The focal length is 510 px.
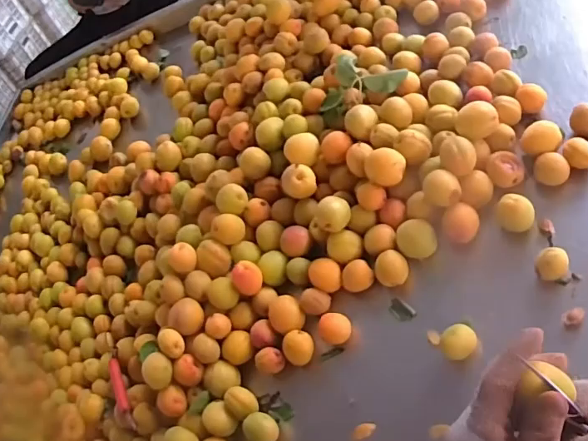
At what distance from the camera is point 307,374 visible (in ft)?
1.90

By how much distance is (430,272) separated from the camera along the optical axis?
1.867ft

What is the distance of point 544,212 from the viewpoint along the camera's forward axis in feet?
1.78

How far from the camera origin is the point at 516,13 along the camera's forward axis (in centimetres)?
72.5

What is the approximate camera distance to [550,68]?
0.64m

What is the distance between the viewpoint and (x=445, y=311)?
536mm

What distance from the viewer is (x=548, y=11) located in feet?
2.29

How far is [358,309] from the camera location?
0.59m
